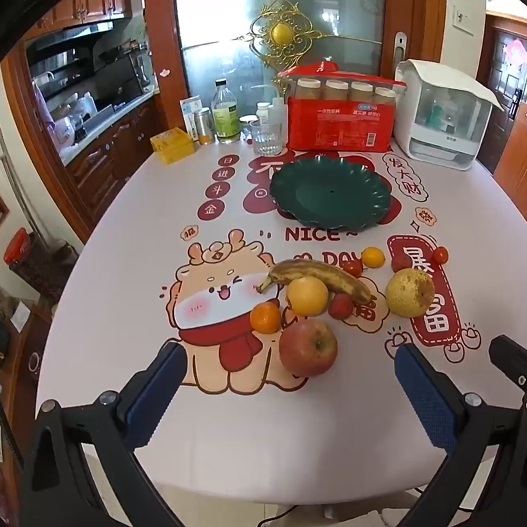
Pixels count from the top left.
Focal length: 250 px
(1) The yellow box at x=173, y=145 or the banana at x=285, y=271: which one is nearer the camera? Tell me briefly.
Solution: Looks like the banana.
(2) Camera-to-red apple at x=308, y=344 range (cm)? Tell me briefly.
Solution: About 25.6 centimeters from the camera.
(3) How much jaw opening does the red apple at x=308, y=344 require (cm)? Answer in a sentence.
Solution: It's about 6.4 centimeters across.
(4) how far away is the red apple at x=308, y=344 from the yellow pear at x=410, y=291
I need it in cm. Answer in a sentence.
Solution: It's about 14.6 centimeters.
